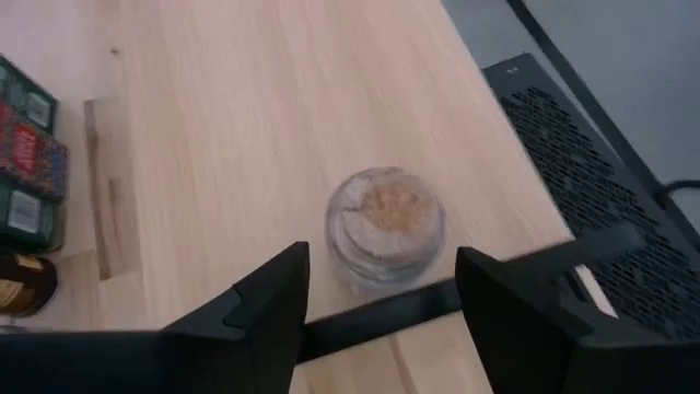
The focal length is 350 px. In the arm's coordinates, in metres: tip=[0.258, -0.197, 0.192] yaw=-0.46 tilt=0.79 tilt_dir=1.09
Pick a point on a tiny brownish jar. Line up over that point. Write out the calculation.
Tiny brownish jar: at (27, 271)
Spot straight below the gripper: (377, 279)
Gap right in the picture: about -0.258 m
Gap up in the picture: about 0.034 m
Picture right, in the arm's axes = (cos(yaw), sin(yaw)) = (cos(-0.46), sin(-0.46)) = (0.896, -0.444)
Picture up, in the arm's axes = (-sin(yaw), cos(yaw)) = (0.444, 0.896)
Move = gap right * picture right + gap up * picture up = -0.258 * (0.896, -0.444) + 0.034 * (0.444, 0.896) = (-0.216, 0.145) m
New position = tip + move = (0.258, -0.197) + (-0.216, 0.145) = (0.042, -0.052) m
Length of the move = sqrt((-0.216)^2 + 0.145^2) = 0.260 m
Lined up to begin with (within 0.02 m)? 0.260 >= 0.02, so no
